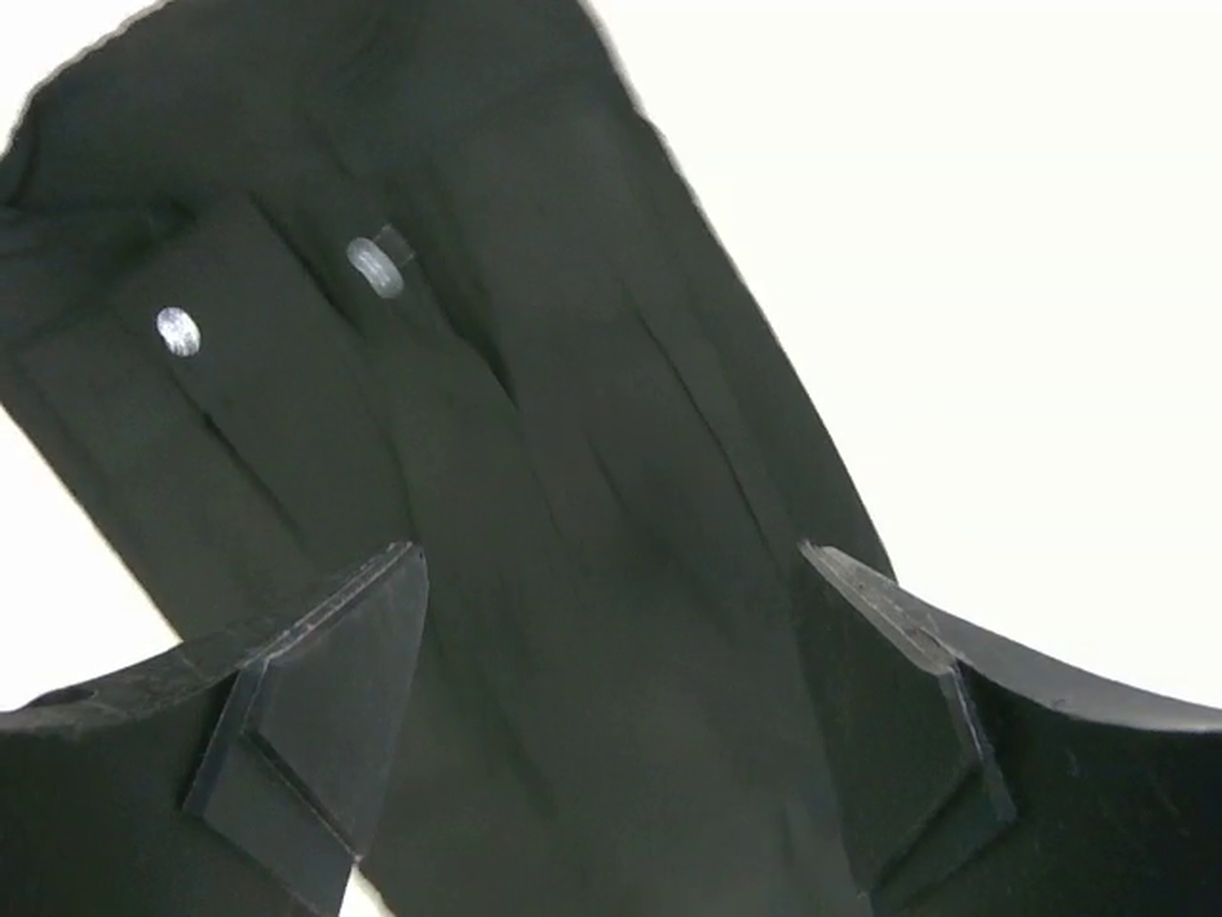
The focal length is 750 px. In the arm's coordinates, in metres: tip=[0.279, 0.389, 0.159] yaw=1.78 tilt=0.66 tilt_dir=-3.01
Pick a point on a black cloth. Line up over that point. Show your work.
Black cloth: at (571, 384)
Where the gripper would land: (576, 426)
Error right in the picture ≈ -0.002 m
Error up in the picture ≈ 0.017 m
Picture right, in the arm's axes = (cos(yaw), sin(yaw)) = (cos(1.78), sin(1.78)) = (-0.208, 0.978)
Picture up, in the arm's axes = (-sin(yaw), cos(yaw)) = (-0.978, -0.208)
Move = error right × picture right + error up × picture up = -0.002 × (-0.208, 0.978) + 0.017 × (-0.978, -0.208) = (-0.016, -0.005) m
New position = tip + move = (0.279, 0.389) + (-0.016, -0.005) = (0.263, 0.384) m
Length of the move = √((-0.016)² + (-0.005)²) = 0.017 m
Lined up to begin with (within 0.02 m)? 0.017 < 0.02, so yes
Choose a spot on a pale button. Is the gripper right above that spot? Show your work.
Pale button: at (176, 331)
Where the gripper would land: (576, 426)
Error right in the picture ≈ -0.147 m
Error up in the picture ≈ 0.037 m
Picture right, in the arm's axes = (cos(yaw), sin(yaw)) = (cos(1.78), sin(1.78)) = (-0.208, 0.978)
Picture up, in the arm's axes = (-sin(yaw), cos(yaw)) = (-0.978, -0.208)
Move = error right × picture right + error up × picture up = -0.147 × (-0.208, 0.978) + 0.037 × (-0.978, -0.208) = (-0.006, -0.151) m
New position = tip + move = (0.279, 0.389) + (-0.006, -0.151) = (0.273, 0.238) m
Length of the move = √((-0.006)² + (-0.151)²) = 0.151 m
Lined up (within 0.02 m)? 0.151 ≥ 0.02, so no
